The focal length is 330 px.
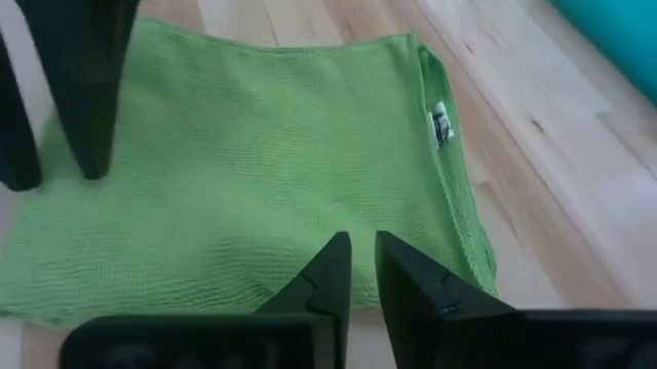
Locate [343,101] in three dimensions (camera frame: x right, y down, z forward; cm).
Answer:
(0.7, -4.9, 19.2)

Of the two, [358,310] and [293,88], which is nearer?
[358,310]

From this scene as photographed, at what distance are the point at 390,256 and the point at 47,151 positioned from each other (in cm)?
15.9

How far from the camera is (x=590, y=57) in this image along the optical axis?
267mm

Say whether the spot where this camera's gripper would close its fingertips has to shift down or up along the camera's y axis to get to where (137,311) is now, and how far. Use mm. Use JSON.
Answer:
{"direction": "down", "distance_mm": 27}

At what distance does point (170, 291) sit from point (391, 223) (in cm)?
9.6

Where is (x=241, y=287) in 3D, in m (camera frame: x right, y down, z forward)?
(-0.034, 0.039, 0.128)

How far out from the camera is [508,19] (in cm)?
27.6

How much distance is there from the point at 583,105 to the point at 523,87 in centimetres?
4.6

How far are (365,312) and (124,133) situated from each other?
0.138m

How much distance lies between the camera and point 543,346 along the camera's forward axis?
35 mm

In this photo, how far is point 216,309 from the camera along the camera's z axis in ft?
0.405

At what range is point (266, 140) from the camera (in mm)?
169

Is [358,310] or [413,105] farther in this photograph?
[413,105]

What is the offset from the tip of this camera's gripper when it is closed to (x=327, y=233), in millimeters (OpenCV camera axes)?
(-12, 2, 37)

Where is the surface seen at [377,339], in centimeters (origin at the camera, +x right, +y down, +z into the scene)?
(1.9, 6.4, 13.7)

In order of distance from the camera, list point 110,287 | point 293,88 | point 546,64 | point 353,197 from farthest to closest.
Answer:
1. point 546,64
2. point 293,88
3. point 353,197
4. point 110,287

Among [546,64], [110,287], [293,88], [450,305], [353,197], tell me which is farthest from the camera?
[546,64]

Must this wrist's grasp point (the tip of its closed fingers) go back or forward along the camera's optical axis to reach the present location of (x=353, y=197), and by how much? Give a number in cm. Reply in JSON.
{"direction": "forward", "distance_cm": 4.9}

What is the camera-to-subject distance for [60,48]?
103mm

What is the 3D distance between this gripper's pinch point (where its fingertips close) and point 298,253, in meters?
0.037

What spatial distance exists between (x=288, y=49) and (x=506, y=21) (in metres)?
0.193

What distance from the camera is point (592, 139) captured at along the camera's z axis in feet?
0.720

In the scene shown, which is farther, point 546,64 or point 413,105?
point 546,64

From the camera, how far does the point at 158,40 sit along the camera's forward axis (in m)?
0.188

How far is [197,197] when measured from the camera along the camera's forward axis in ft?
0.476
